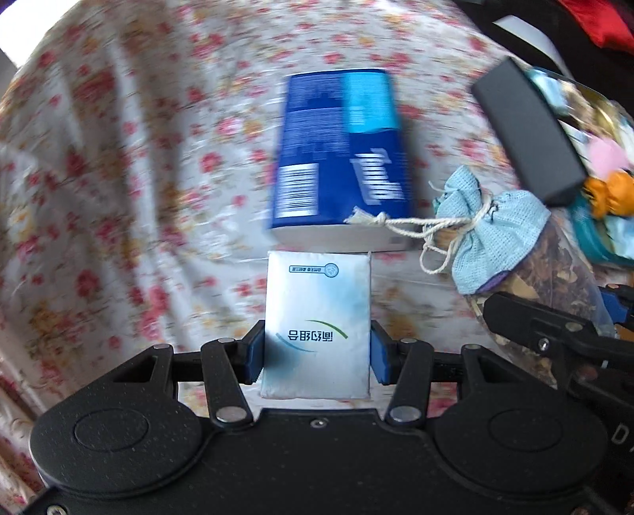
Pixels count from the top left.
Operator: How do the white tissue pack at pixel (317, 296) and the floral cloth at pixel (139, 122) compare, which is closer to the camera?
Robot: It looks like the white tissue pack is nearer.
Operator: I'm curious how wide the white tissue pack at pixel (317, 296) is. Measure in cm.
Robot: roughly 4.4 cm
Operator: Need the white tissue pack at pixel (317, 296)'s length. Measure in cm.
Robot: Estimated 6.3 cm.
